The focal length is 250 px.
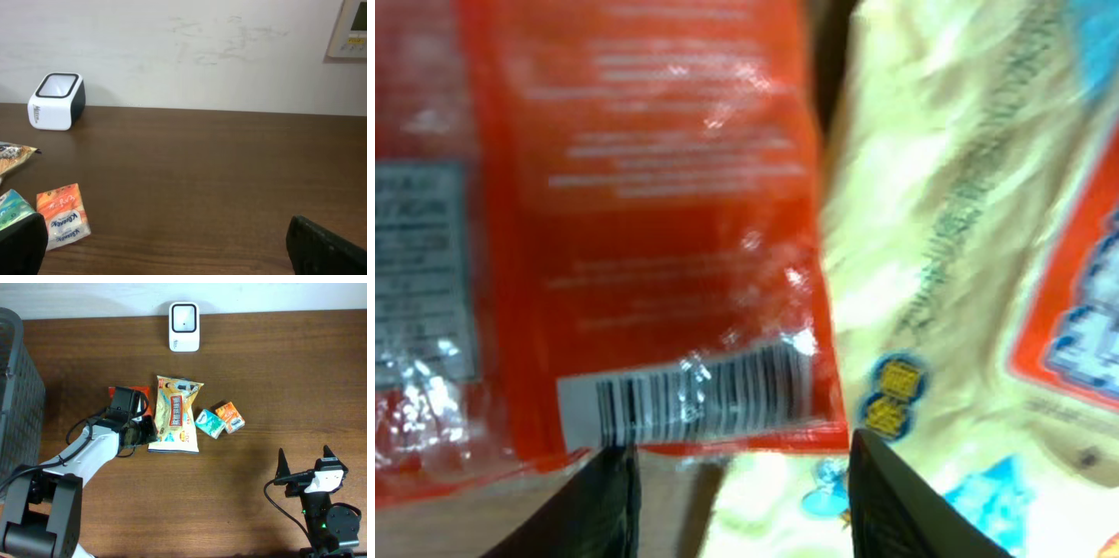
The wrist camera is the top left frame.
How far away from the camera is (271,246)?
0.973ft

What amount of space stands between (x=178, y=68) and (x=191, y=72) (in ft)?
0.109

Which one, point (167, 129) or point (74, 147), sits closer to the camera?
point (74, 147)

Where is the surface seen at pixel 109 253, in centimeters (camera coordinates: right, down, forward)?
(-8.2, 12.9, 26.8)

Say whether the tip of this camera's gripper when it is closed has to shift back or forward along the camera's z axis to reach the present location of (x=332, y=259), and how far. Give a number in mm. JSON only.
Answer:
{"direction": "back", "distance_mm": 22}

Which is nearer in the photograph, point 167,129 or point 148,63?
point 167,129

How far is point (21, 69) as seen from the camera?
0.575 meters

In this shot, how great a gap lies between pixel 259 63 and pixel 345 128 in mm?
248

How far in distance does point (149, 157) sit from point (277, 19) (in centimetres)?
40.6

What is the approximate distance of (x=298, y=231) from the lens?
9.0 cm

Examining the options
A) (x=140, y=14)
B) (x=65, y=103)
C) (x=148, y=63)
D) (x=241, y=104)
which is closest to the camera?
(x=65, y=103)

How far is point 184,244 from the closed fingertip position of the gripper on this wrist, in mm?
213

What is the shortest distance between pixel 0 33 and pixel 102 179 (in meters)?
0.452

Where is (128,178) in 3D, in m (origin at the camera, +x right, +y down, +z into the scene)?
(-0.086, 0.064, 0.383)

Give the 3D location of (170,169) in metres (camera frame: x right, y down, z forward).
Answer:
(-0.021, 0.054, 0.411)

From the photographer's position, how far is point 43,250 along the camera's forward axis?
9.1cm

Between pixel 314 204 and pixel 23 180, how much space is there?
0.430 metres

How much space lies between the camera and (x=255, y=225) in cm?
32.2

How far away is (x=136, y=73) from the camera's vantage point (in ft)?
1.945

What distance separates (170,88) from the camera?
2.015 ft

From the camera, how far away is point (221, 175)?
0.408 m

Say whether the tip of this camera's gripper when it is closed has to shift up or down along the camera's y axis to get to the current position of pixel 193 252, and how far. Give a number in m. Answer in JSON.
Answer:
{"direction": "down", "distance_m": 0.095}

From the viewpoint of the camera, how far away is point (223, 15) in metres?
0.538

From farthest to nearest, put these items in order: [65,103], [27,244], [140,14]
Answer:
[140,14]
[65,103]
[27,244]

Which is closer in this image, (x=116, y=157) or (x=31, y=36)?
(x=116, y=157)

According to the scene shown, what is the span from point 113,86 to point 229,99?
0.293 meters

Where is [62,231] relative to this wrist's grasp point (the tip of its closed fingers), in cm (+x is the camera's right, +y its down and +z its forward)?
(-12.5, 6.7, 16.5)
